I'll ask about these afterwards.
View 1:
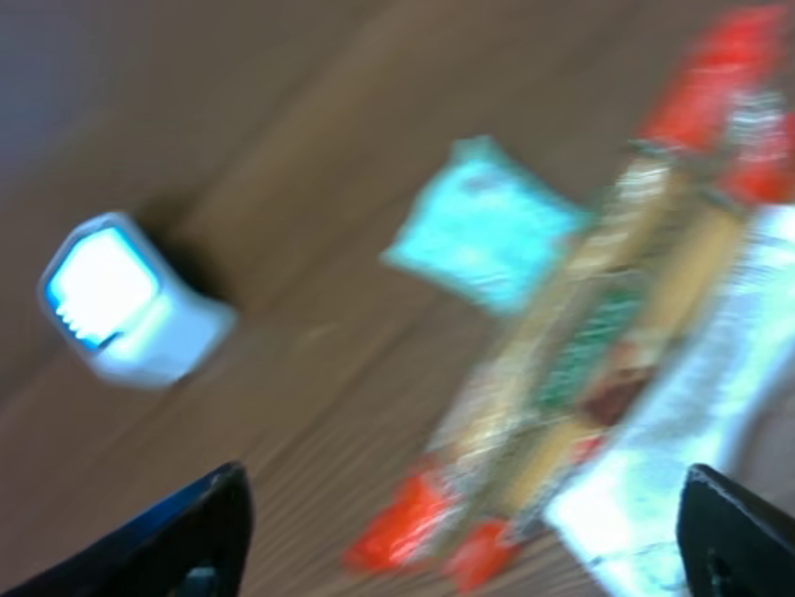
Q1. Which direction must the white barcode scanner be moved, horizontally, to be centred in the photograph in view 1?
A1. Right

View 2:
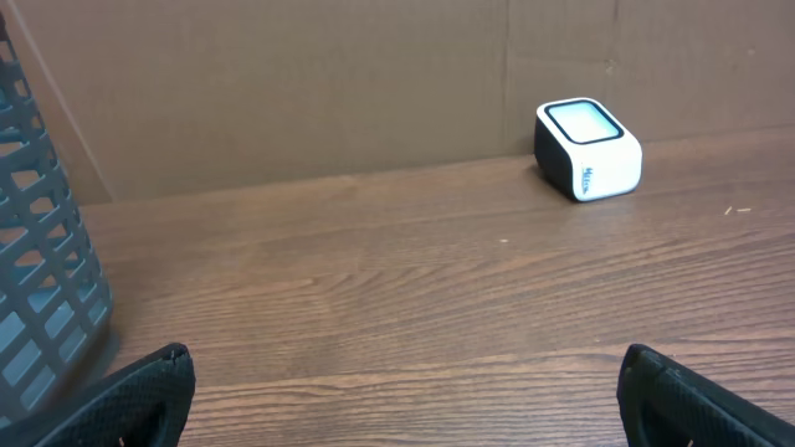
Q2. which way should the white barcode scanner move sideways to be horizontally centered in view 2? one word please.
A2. Left

